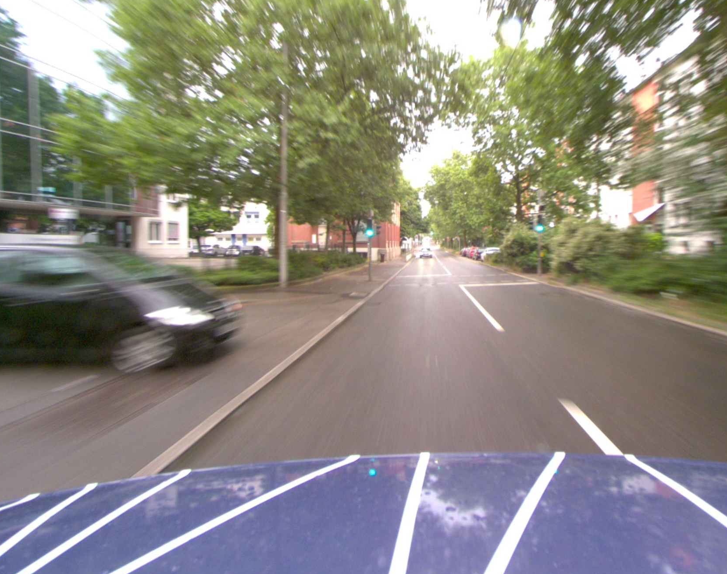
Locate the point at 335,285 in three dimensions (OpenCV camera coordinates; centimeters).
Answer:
(-106, -10, 1789)

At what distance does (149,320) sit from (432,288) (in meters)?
12.5

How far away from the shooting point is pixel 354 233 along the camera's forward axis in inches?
1456

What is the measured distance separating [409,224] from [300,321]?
189 feet

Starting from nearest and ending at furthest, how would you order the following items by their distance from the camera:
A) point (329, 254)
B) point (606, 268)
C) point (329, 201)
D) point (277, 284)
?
1. point (606, 268)
2. point (277, 284)
3. point (329, 201)
4. point (329, 254)

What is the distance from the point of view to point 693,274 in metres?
6.83

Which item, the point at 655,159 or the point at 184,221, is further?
the point at 184,221

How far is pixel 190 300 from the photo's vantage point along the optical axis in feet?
20.6

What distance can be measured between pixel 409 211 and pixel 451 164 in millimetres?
11389

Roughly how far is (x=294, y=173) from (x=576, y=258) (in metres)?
12.3

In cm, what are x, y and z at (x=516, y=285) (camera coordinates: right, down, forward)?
(631, -3, 1552)

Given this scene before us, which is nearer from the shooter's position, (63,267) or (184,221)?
(63,267)

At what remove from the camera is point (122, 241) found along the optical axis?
101ft

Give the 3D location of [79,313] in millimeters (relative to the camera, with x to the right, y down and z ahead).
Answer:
(-3299, 292, 5409)

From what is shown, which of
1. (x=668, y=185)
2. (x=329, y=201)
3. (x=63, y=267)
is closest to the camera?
(x=63, y=267)

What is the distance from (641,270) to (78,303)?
1150 centimetres

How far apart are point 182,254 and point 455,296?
2890cm

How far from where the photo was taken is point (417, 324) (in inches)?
346

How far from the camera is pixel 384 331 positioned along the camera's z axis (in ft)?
27.4

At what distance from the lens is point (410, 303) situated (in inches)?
481

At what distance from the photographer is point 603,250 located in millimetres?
11564

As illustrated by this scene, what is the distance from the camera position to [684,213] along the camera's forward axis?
762 cm

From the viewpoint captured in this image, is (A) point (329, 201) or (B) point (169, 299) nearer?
(B) point (169, 299)
